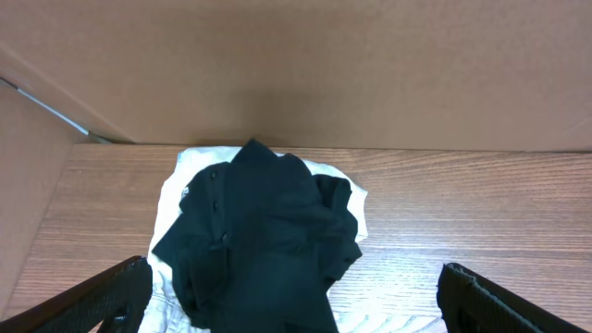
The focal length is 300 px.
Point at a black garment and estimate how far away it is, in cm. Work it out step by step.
Location: (257, 248)
Endpoints: (178, 217), (341, 274)
Size in the image = √((341 − 178)² + (274 − 217)²) = 173 px
Actual size ≈ 19.8 cm
Depth = focal length × actual size ÷ size in the image = 300 × 19.8 ÷ 173 = 34.3 cm
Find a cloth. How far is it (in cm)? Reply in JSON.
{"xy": [165, 318], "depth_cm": 32.9}
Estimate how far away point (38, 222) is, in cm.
47.5
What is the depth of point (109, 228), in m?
0.472
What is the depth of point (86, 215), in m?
0.483
